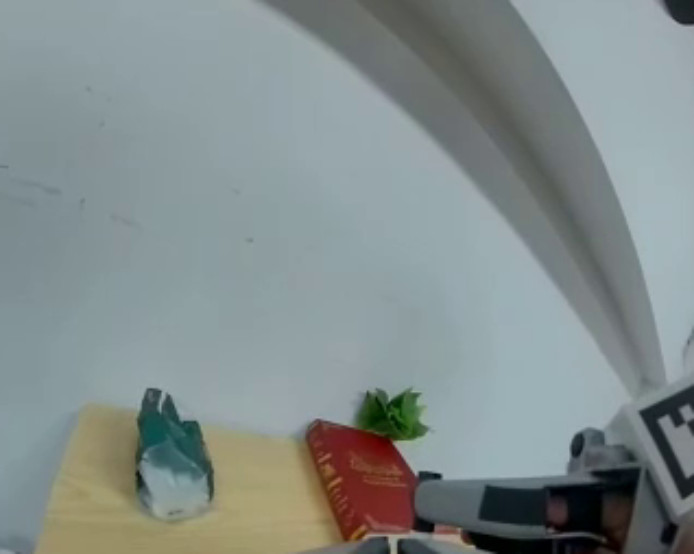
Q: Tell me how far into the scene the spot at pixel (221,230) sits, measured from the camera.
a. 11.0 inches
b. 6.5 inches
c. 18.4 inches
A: c.
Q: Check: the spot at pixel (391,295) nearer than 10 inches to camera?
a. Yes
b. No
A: b.
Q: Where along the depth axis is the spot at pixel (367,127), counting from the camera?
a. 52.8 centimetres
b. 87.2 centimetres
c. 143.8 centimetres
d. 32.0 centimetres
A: a.
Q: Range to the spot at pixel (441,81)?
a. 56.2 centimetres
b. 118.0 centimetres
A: a.
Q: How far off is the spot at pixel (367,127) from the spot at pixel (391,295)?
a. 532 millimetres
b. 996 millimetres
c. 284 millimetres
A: c.
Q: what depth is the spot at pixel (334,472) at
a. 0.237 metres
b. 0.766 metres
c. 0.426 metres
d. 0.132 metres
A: c.
